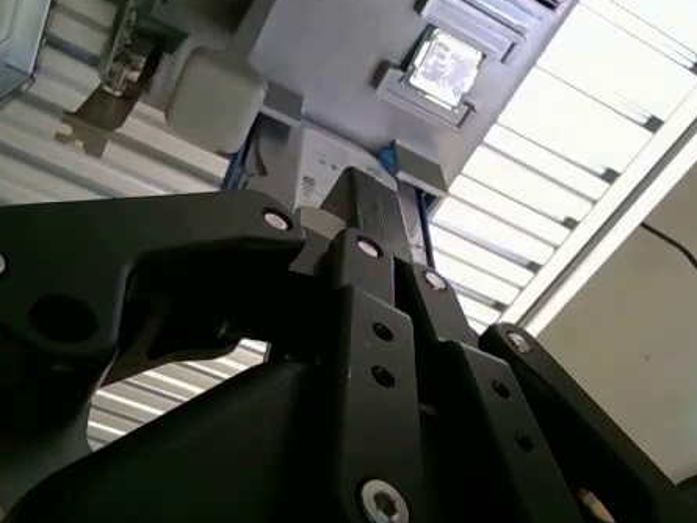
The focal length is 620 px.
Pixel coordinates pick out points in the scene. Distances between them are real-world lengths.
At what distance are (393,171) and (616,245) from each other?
0.17m

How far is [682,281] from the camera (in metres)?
1.46

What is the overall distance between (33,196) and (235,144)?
0.24 m

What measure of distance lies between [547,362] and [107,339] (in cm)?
8.0

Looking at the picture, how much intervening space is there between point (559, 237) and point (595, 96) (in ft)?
0.32

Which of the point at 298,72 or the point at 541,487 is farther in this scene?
the point at 298,72

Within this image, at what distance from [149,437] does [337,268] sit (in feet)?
0.17

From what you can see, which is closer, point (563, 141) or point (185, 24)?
point (185, 24)

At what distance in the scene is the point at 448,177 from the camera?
37.9 cm

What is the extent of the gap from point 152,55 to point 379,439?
27.5 centimetres

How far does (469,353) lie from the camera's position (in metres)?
0.10

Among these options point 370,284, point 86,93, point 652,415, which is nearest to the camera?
point 370,284

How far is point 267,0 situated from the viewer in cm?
30.0

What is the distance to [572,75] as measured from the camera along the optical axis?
0.35 metres

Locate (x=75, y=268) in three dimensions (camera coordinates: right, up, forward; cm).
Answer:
(-3.4, -0.1, 7.6)

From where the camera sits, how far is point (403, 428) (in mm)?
75

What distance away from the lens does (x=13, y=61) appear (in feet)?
1.08

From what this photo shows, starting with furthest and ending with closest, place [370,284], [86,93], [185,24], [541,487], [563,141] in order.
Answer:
[563,141]
[86,93]
[185,24]
[370,284]
[541,487]

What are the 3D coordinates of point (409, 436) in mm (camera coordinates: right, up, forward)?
(7, -21, 75)

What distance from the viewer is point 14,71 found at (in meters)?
0.33

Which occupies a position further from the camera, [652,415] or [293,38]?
[652,415]

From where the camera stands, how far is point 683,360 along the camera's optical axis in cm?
162.3

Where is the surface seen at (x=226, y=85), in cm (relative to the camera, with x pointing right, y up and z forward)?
(-4.1, 6.0, 20.6)
